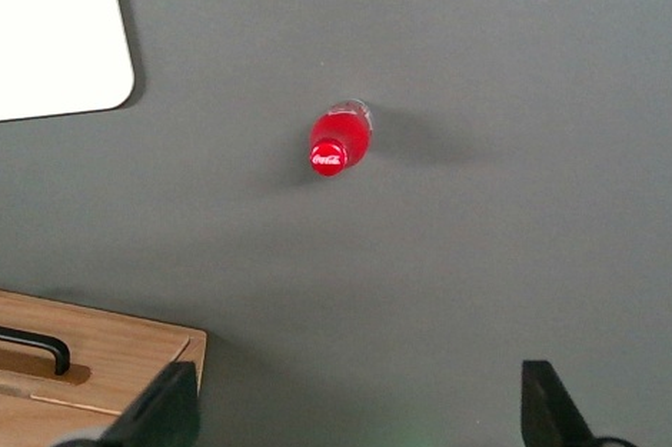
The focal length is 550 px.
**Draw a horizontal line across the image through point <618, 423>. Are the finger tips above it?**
Yes.

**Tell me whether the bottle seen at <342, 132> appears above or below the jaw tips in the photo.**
Above.

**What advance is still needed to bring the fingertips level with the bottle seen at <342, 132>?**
Approx. 30.2 centimetres.

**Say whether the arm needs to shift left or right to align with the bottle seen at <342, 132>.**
Left.

